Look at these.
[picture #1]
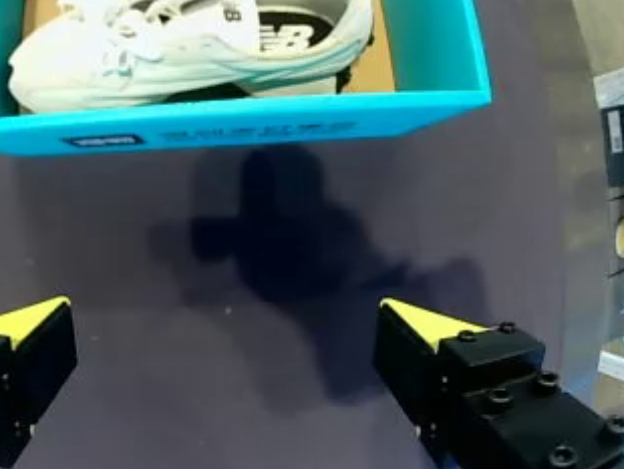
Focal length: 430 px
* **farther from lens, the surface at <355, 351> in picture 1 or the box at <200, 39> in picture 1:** The surface at <355, 351> in picture 1.
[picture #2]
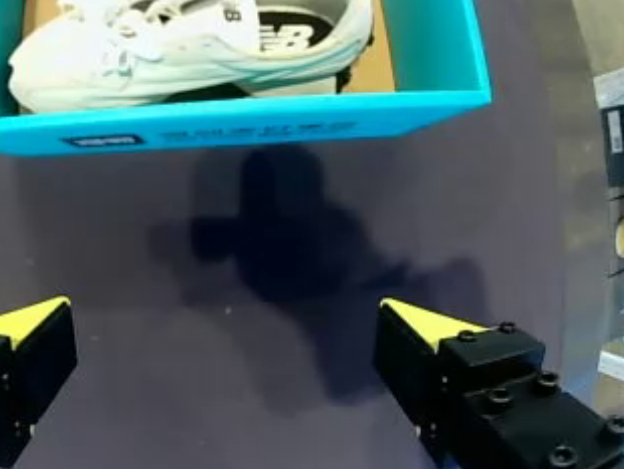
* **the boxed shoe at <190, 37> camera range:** 23.5 cm.
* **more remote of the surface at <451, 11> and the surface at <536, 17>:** The surface at <536, 17>.
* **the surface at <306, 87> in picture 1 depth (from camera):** 31.8 cm.
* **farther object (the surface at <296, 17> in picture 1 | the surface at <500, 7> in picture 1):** The surface at <500, 7> in picture 1.
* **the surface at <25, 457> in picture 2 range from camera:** 33.7 cm.
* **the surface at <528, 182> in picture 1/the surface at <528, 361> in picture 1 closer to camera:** The surface at <528, 361> in picture 1.
